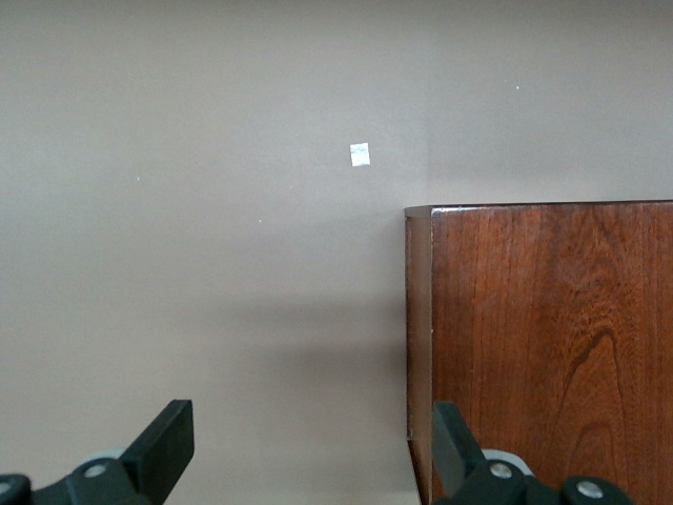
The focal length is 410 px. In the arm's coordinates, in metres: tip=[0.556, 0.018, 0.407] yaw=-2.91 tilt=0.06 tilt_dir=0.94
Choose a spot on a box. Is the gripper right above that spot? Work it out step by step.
Box: at (547, 337)
Going straight down, the gripper lands at: (346, 263)
Gap right in the image ≈ 0.185 m
Gap up in the image ≈ -0.039 m
Image right, in the arm's axes = (cos(yaw), sin(yaw)) = (cos(-2.91), sin(-2.91)) = (-0.973, -0.230)
Image up, in the arm's axes = (-sin(yaw), cos(yaw)) = (0.230, -0.973)
Move = gap right × image right + gap up × image up = 0.185 × (-0.973, -0.230) + (-0.039) × (0.230, -0.973) = (-0.189, -0.005) m
Target = tip + move = (0.556, 0.018) + (-0.189, -0.005) = (0.367, 0.013) m
Distance to move = √((-0.189)² + (-0.005)²) = 0.189 m
Lined up (within 0.02 m)? 0.189 ≥ 0.02, so no
